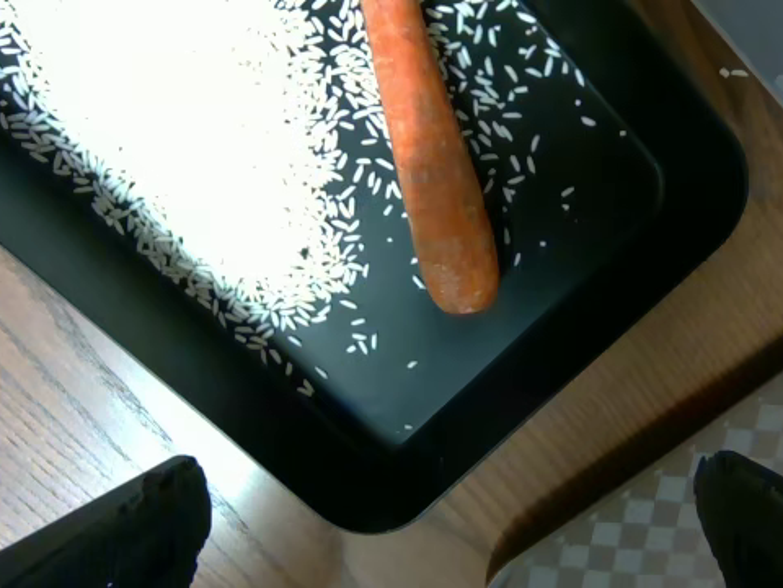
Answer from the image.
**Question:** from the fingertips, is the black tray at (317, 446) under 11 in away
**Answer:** Yes.

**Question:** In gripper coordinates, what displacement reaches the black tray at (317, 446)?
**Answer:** Left: 2.0 in / down: 2.8 in / forward: 3.5 in.

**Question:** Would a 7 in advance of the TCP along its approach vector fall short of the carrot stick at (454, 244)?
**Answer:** No.

